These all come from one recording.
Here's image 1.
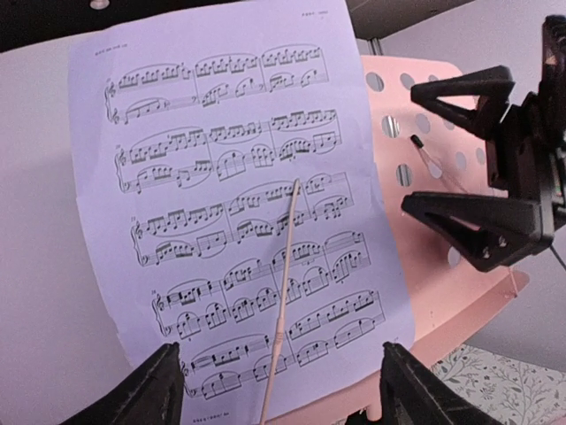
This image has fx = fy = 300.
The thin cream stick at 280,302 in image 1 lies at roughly 194 mm from the camera.
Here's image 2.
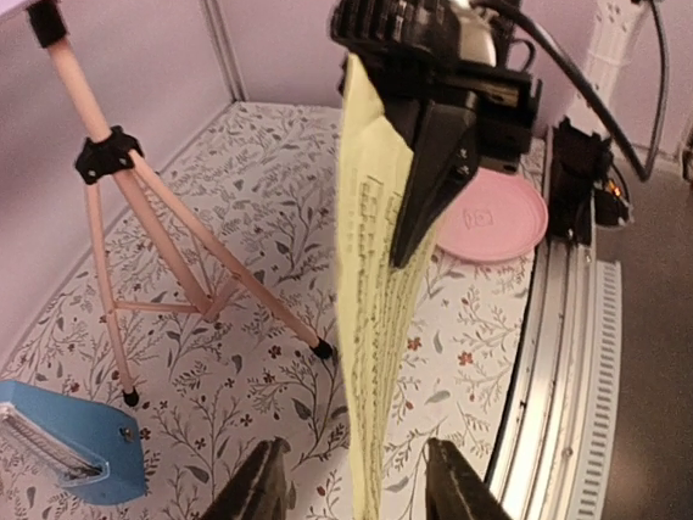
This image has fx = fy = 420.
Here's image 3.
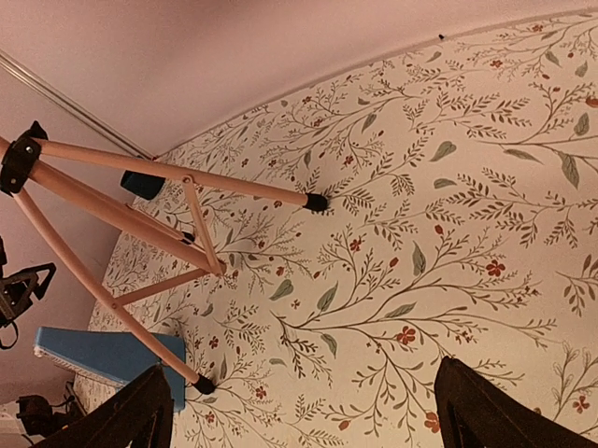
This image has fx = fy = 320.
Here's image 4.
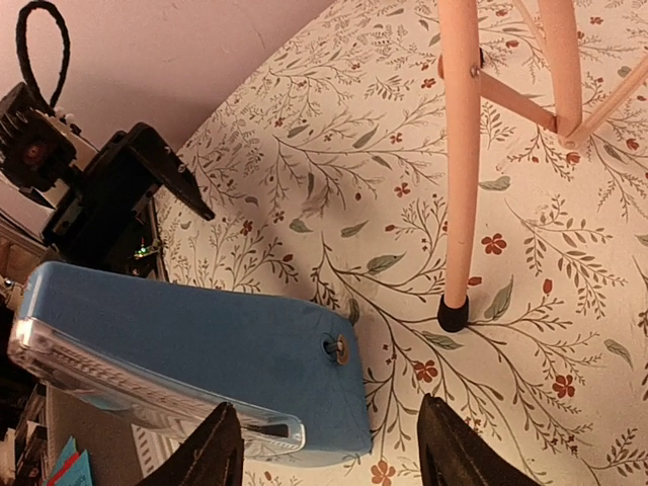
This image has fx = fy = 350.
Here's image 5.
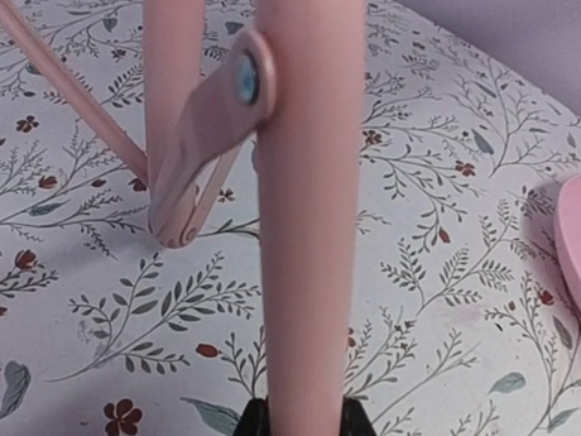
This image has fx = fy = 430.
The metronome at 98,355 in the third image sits 309 mm from the camera.
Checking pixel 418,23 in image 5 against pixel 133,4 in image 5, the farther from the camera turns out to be pixel 418,23 in image 5.
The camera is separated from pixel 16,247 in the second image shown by 539 mm.
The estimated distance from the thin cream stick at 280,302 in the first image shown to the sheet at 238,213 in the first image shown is 65 mm.
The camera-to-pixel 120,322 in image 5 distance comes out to 180 mm.
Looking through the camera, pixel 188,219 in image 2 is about 349 mm away.
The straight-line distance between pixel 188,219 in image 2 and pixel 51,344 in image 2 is 417 mm.
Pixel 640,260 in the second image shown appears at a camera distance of 502 mm.
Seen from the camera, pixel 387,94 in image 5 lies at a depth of 354 mm.
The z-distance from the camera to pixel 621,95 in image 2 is 612 mm.
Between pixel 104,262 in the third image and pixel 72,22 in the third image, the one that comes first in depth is pixel 72,22 in the third image.
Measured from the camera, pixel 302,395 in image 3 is 270 mm away.
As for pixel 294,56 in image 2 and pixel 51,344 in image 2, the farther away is pixel 294,56 in image 2.
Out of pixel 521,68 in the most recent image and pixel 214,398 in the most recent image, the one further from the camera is pixel 521,68 in the most recent image.
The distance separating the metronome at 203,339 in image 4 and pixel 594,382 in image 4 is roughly 208 mm.
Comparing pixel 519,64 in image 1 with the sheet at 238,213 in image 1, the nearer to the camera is the sheet at 238,213 in image 1.
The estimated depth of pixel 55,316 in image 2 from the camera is 576 mm.
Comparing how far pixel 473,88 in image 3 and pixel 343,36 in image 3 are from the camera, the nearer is pixel 473,88 in image 3.
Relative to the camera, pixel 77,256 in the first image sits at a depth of 347 mm.
